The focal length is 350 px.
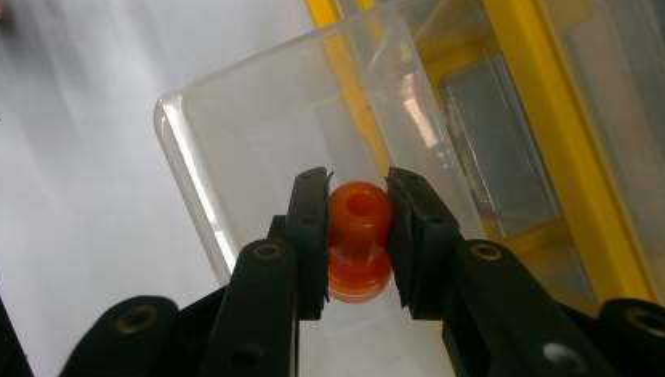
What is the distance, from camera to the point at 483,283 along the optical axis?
0.211 feet

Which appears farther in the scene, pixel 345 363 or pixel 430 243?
pixel 345 363

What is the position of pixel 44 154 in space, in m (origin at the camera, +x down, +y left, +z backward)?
(-0.028, 0.236, -0.281)

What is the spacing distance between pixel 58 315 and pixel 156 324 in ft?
1.014

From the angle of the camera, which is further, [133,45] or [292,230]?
[133,45]

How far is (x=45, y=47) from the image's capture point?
281mm

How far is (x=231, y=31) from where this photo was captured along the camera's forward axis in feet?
0.964

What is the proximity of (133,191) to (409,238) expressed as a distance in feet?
0.899

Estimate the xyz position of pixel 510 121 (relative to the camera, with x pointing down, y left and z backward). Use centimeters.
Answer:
(-3.9, -10.2, -20.1)

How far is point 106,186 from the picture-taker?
0.285m

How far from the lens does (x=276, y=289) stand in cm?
6.2

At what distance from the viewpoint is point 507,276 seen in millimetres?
66

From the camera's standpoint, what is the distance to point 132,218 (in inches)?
11.29

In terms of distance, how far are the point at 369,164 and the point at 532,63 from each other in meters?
0.211

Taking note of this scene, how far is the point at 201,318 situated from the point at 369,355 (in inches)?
10.54

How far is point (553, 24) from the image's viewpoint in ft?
0.294

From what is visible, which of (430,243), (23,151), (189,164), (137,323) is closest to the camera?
(137,323)
